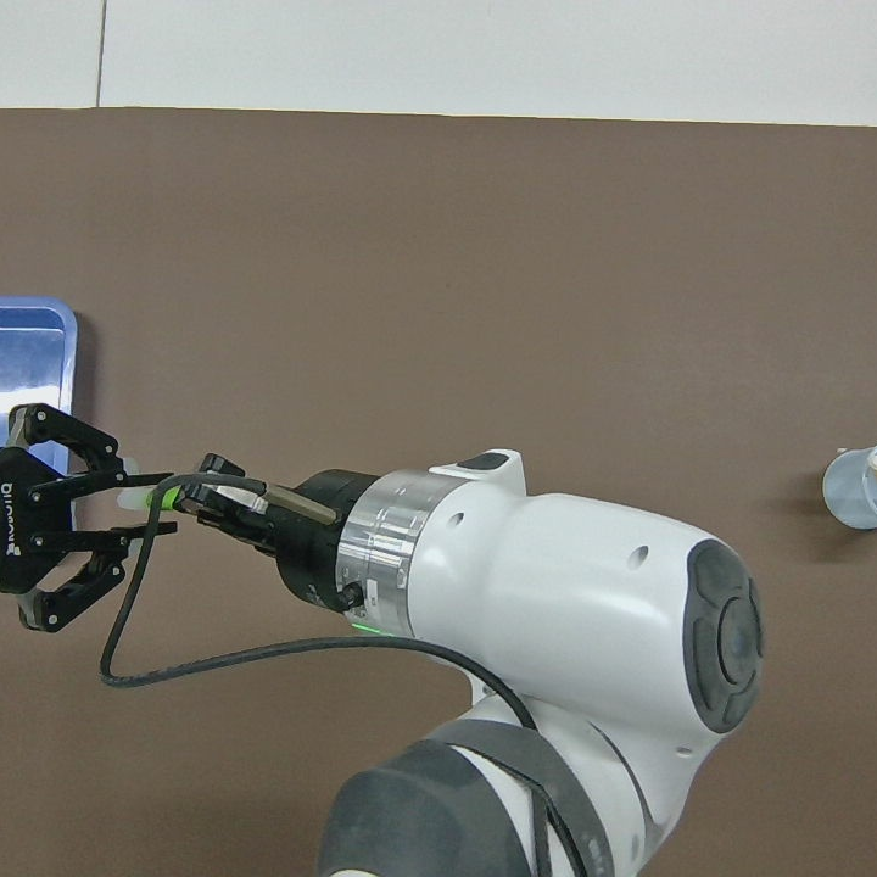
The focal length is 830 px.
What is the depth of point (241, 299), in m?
0.899
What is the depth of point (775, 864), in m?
0.824
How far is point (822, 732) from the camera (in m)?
0.844
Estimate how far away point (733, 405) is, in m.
0.894
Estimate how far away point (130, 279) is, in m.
0.898
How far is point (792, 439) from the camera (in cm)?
89.0
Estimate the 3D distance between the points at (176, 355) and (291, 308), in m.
0.133
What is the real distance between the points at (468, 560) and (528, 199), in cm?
66.1
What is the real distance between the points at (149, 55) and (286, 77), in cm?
15.8
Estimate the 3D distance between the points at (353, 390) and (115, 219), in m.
0.323
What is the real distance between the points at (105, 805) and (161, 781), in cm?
5.8
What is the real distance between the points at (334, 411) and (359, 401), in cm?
2.9
